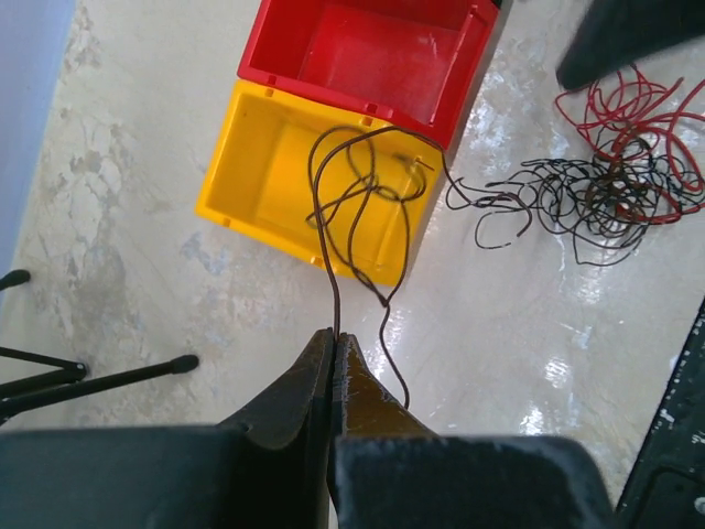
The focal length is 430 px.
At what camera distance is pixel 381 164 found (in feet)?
1.30

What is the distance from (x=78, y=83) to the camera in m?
0.50

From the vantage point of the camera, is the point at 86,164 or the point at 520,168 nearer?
the point at 520,168

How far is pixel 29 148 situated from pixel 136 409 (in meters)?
0.34

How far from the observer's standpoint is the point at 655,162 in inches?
13.29

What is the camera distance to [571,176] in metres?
0.35

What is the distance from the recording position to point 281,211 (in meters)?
0.42

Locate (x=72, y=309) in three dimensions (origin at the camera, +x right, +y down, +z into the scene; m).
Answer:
(-0.341, 0.049, 0.505)

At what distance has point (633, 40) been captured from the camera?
151 millimetres

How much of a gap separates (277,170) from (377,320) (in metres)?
0.18

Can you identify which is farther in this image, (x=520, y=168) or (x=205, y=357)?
(x=205, y=357)

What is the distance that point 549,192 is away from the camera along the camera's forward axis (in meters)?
0.36

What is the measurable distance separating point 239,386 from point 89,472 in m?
0.44

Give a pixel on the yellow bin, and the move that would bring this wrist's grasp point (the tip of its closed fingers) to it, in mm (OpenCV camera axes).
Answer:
[290,183], offset (-60, -107, 274)

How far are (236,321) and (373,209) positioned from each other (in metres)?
0.18

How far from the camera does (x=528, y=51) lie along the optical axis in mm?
363

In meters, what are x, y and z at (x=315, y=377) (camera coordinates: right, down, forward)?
(-0.010, 0.025, 0.099)
